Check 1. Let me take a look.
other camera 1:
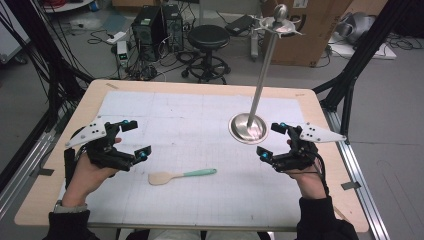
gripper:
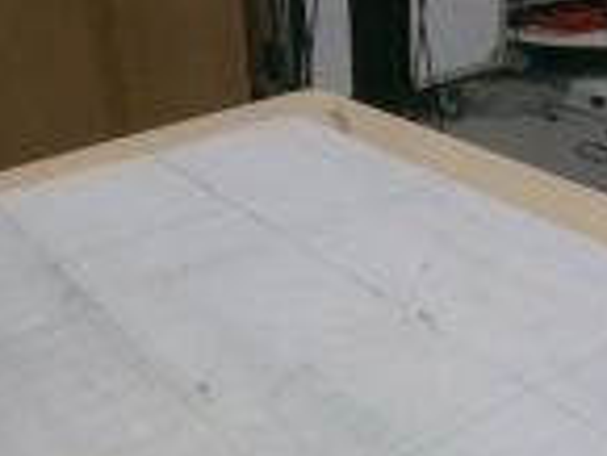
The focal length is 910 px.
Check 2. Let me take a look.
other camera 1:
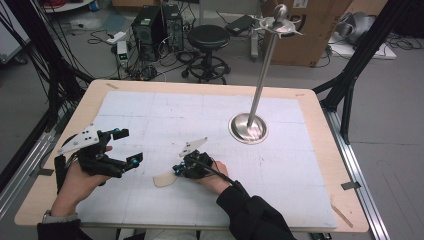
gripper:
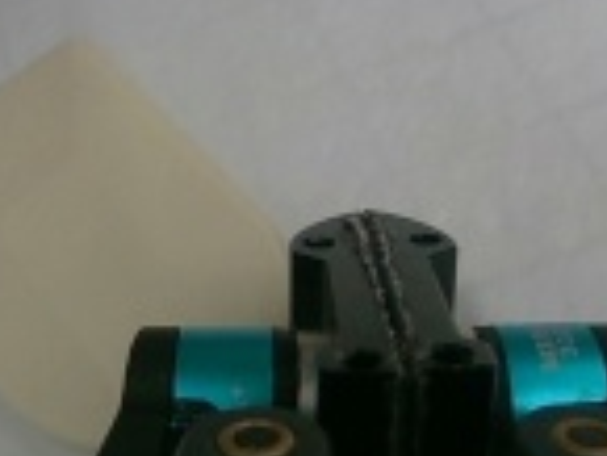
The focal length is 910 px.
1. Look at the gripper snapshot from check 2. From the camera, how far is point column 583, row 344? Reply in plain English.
Point column 583, row 344 has a depth from the camera of 7.7 cm.
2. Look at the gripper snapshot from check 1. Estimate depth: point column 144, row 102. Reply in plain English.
The distance between the camera and point column 144, row 102 comes out to 211.5 cm.
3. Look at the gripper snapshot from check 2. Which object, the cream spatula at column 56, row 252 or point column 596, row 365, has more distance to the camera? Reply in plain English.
Between the cream spatula at column 56, row 252 and point column 596, row 365, the greater distance from the camera belongs to the cream spatula at column 56, row 252.
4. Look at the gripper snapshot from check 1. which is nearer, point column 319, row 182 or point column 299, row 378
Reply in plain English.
Comparing point column 319, row 182 with point column 299, row 378, the nearer to the camera is point column 299, row 378.
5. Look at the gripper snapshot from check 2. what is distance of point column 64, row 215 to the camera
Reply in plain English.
Point column 64, row 215 is at a depth of 13.0 cm.
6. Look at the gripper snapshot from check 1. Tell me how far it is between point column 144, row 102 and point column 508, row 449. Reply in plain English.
The distance of point column 144, row 102 from point column 508, row 449 is about 184.8 cm.
